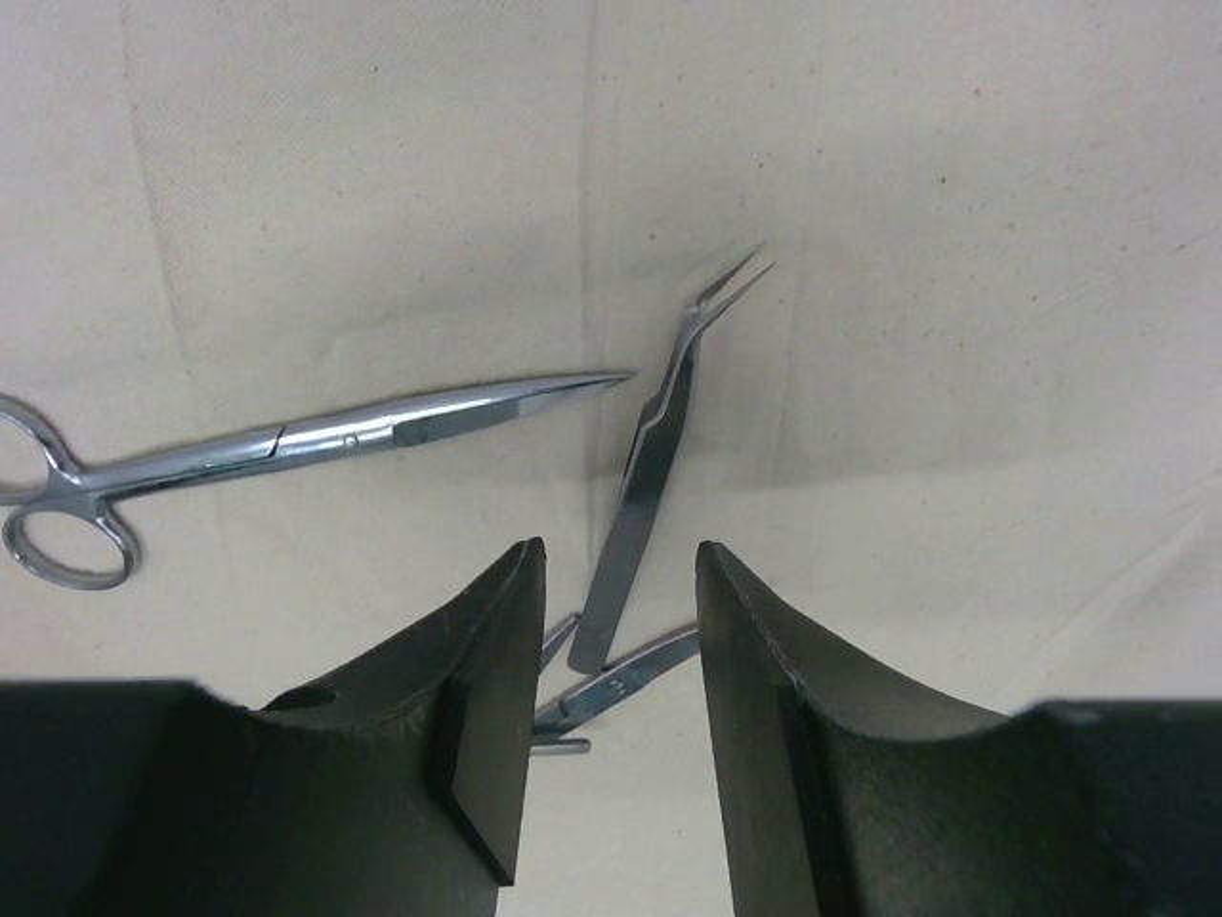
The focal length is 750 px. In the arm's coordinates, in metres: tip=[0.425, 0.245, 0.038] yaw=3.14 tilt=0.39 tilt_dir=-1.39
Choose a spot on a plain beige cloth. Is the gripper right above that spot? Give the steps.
Plain beige cloth: pixel (281, 211)
Spot straight below the gripper: (627, 507)
Gap right in the picture ≈ -0.062 m
Gap up in the picture ≈ 0.064 m
Picture right, in the arm's axes = (cos(yaw), sin(yaw)) = (cos(3.14), sin(3.14)) = (-1.000, 0.002)
Picture up, in the arm's axes = (-sin(yaw), cos(yaw)) = (-0.002, -1.000)
Move = gap right × picture right + gap up × picture up = -0.062 × (-1.000, 0.002) + 0.064 × (-0.002, -1.000) = (0.062, -0.064) m
New position = tip + move = (0.425, 0.245) + (0.062, -0.064) = (0.487, 0.181) m
Length of the move = √(0.062² + (-0.064)²) = 0.089 m
Lined up (within 0.02 m)? 0.089 ≥ 0.02, so no
